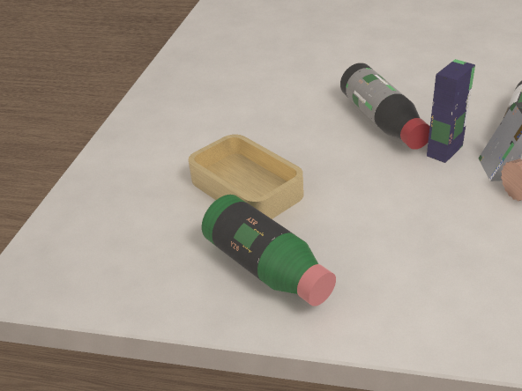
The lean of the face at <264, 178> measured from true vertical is 90°.
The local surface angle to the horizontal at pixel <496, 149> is 68°.
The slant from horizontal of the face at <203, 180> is 90°.
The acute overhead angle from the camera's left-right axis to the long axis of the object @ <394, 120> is 69°.
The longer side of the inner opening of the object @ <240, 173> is 9.9 cm.
